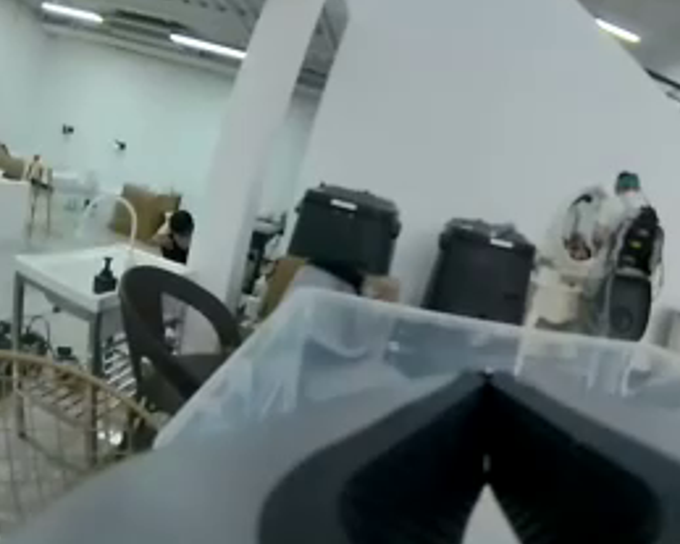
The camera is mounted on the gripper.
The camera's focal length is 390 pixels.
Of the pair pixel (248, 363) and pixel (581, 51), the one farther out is pixel (581, 51).
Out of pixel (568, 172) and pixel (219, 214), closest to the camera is pixel (219, 214).
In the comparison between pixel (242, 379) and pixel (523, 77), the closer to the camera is pixel (242, 379).
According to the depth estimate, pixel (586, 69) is 245 cm from the camera.
